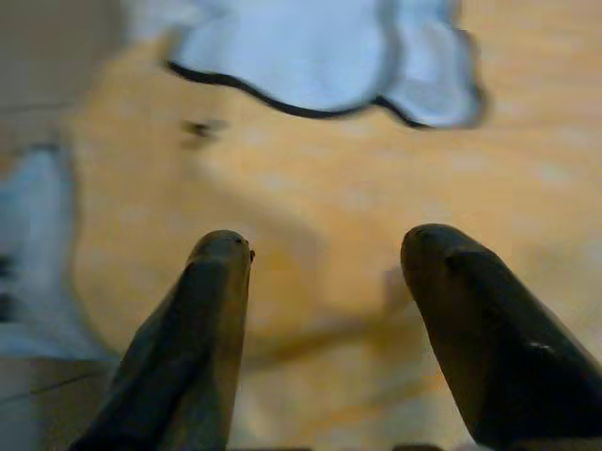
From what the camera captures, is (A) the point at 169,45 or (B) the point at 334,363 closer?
(B) the point at 334,363

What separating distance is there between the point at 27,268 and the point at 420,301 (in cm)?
19.4

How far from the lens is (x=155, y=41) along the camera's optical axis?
193mm

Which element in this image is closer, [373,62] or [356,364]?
[356,364]

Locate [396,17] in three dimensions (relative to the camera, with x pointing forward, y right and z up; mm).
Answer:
(193, 49, 105)

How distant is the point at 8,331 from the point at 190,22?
0.190 m

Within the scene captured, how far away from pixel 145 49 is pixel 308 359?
6.76 inches

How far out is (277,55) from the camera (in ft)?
0.593

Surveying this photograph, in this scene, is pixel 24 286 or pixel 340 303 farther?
pixel 24 286

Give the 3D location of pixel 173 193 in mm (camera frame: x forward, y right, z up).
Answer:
(159, -54, 12)

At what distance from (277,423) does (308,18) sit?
179 mm

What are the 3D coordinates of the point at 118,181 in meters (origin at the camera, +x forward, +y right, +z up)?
(0.172, -0.083, 0.018)

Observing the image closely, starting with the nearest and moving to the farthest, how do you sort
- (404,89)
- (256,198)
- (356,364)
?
(356,364) < (256,198) < (404,89)

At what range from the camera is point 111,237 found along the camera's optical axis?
0.163 metres

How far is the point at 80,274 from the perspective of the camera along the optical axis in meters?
0.166

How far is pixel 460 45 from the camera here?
7.37 inches

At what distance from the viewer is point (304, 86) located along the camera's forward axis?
0.177 m

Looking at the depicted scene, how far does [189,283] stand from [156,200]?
0.100 m

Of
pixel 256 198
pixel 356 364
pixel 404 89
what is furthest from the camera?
pixel 404 89

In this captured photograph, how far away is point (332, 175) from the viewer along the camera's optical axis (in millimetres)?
155

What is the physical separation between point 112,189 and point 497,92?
7.03 inches

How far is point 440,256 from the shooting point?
79 mm

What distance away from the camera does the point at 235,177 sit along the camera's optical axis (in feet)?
0.500
